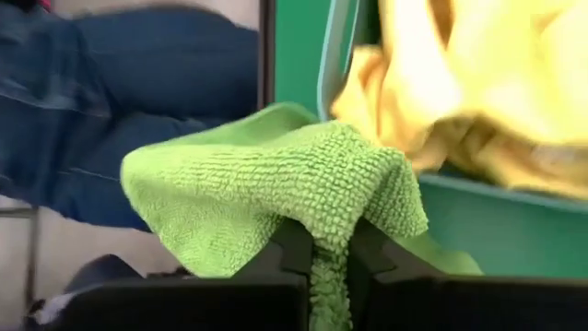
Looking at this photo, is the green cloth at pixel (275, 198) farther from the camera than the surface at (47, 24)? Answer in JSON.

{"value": false}

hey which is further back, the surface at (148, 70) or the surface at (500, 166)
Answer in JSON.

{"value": "surface at (148, 70)"}

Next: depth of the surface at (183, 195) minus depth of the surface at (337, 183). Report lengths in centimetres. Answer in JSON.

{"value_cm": 3.4}

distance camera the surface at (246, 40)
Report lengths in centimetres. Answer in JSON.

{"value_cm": 45.6}

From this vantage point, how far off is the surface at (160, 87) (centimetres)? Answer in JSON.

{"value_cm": 46.2}

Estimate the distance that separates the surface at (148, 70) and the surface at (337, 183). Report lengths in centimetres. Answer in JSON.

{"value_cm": 47.6}

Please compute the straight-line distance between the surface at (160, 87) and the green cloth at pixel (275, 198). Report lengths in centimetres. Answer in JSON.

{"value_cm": 44.7}

